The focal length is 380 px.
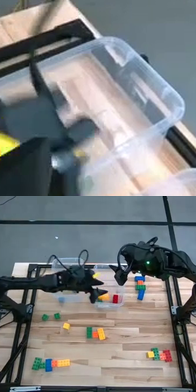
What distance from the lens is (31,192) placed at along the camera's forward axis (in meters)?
0.094

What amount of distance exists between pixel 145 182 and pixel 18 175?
0.529 meters

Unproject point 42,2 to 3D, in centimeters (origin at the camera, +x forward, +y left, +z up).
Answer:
(228.0, 32.2, 56.6)

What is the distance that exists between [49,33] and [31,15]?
0.090 m

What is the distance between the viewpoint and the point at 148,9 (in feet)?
7.496

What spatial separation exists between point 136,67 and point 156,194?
21.6 cm

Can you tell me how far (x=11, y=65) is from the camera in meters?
0.750

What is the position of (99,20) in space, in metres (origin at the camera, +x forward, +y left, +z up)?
(2.211, -0.016, 0.454)

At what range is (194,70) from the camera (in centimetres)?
195.2

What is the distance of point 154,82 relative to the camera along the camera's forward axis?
1.822 ft

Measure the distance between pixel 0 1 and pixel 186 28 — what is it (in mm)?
1098

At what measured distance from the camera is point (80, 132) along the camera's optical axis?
304mm

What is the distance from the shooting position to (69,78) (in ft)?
2.416

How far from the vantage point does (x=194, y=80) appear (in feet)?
6.261

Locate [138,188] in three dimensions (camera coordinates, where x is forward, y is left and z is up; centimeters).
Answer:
(58.9, -6.4, -14.0)

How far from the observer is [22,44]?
77.9 cm
